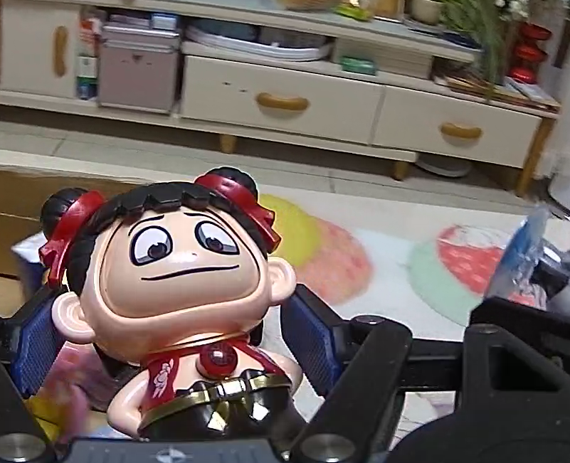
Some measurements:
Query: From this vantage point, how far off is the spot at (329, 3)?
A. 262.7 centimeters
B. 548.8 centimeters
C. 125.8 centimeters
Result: C.
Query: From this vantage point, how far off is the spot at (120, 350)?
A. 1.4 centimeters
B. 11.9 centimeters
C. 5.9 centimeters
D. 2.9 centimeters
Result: B.
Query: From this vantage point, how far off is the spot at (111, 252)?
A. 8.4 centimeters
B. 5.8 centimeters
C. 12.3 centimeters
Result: C.
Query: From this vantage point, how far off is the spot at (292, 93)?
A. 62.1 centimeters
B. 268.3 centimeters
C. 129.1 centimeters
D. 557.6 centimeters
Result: C.
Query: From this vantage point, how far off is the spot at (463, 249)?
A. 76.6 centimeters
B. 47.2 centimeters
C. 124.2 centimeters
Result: B.
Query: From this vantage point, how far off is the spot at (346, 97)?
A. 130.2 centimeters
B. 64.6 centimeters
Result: A.
